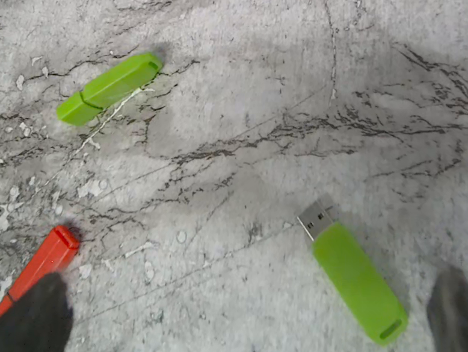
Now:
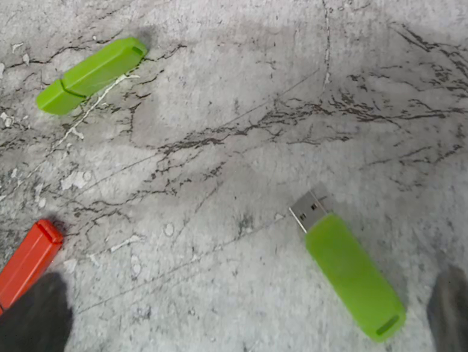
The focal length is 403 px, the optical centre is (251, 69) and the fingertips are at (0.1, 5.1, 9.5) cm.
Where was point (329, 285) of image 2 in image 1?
[335, 291]
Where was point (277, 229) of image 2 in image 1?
[285, 237]
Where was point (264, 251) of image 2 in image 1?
[273, 258]
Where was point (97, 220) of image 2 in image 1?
[112, 227]
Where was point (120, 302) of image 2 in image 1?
[133, 306]
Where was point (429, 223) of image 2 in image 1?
[430, 233]
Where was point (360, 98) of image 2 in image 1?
[364, 114]
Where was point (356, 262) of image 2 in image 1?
[360, 269]
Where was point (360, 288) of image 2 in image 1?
[364, 294]
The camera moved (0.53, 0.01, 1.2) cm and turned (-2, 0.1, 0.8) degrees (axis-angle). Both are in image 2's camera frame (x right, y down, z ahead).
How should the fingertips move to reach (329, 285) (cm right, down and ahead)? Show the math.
Same point in image 1: (335, 291)
Lens distortion: small, but non-square pixels can throw off triangulation
Estimated depth ≈ 17.1 cm
Right of the camera ≈ 3.3 cm
Down from the camera ≈ 8.5 cm
From the fingertips = (right, down, depth) - fingertips = (3.3, 8.5, 17.1) - (0.1, 5.1, 9.5) = (3.2, 3.4, 7.6) cm
Between the fingers? no
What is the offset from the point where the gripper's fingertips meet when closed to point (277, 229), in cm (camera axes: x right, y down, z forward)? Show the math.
Same point in image 1: (285, 237)
Lens distortion: small
With the camera's turn undone = (285, 237) rotated by (2, -0.1, -0.8) degrees = (286, 220)
Shift in x = 286 - 277 = 9 px, too small to triangulate
Estimated depth ≈ 18.3 cm
Right of the camera ≈ 1.2 cm
Down from the camera ≈ 6.8 cm
From the fingertips = (right, down, depth) - fingertips = (1.2, 6.8, 18.3) - (0.1, 5.1, 9.5) = (1.1, 1.7, 8.8) cm
Between the fingers? no
